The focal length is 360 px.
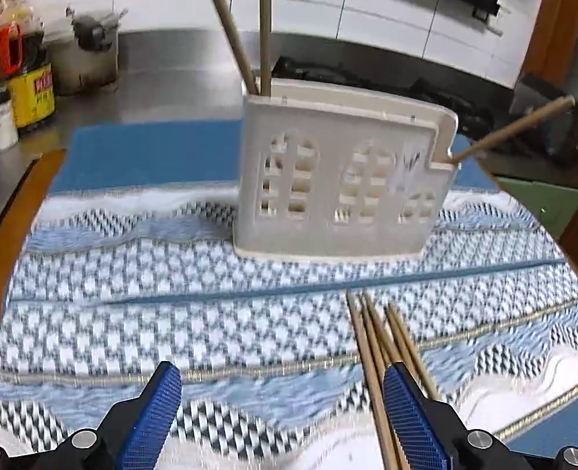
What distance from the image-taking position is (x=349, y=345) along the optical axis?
0.857ft

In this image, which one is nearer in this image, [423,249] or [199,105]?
[423,249]

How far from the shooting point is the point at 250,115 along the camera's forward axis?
237 mm

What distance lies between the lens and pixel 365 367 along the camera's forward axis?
9.68 inches

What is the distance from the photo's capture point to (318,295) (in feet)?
0.972

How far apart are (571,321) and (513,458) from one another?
0.389m

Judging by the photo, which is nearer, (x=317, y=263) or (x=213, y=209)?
(x=317, y=263)

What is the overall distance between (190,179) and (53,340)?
244 millimetres

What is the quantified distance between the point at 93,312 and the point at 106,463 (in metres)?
0.210

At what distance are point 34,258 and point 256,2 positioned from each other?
911 mm

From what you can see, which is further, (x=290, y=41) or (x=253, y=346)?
(x=290, y=41)

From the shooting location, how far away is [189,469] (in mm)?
172

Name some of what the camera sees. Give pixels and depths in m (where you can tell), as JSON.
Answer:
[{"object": "blue patterned cloth", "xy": [175, 273], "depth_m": 0.286}, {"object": "white utensil holder", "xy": [339, 180], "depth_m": 0.273}, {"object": "metal pot", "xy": [89, 53]}]

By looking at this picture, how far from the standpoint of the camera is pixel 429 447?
0.235 ft

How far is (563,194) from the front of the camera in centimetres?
88.8

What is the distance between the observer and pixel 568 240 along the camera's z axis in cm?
103.9

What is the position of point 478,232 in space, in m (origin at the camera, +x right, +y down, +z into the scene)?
(0.244, -0.009, 0.413)

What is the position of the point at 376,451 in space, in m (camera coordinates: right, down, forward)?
(0.059, 0.140, 0.197)
